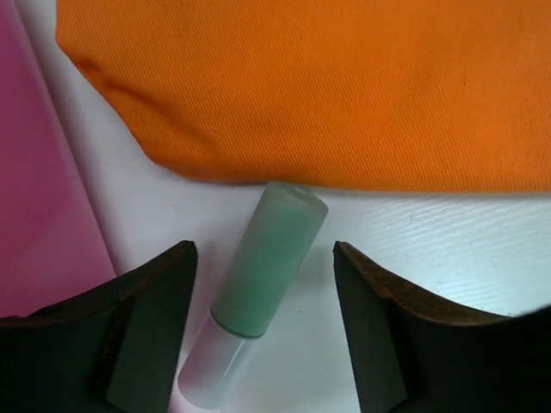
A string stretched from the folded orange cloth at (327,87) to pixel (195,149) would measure 6cm.
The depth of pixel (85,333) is 6cm.
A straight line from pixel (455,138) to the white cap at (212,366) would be 15cm long.
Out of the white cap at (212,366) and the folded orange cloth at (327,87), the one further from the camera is the white cap.
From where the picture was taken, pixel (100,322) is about 7cm away.
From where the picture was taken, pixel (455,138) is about 13cm away.
